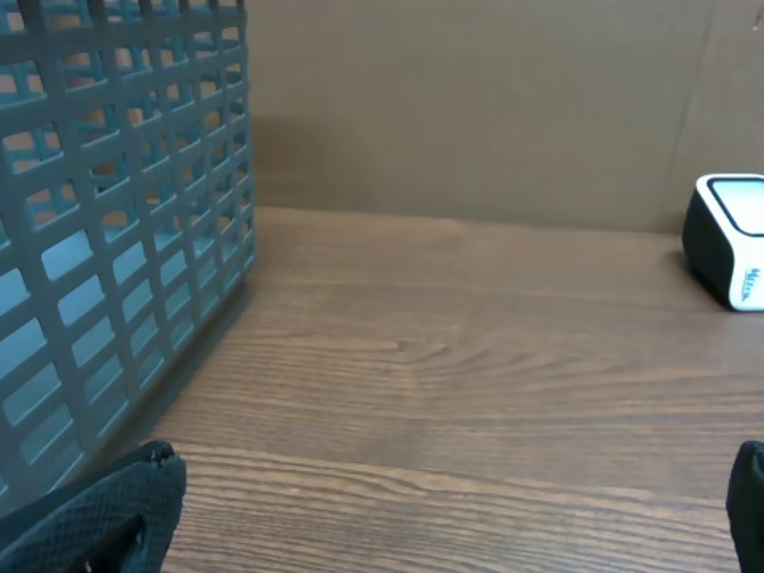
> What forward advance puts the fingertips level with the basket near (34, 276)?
11.2cm.
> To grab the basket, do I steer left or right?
Left.
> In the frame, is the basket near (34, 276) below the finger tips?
No.
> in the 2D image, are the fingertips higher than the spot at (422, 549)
Yes.
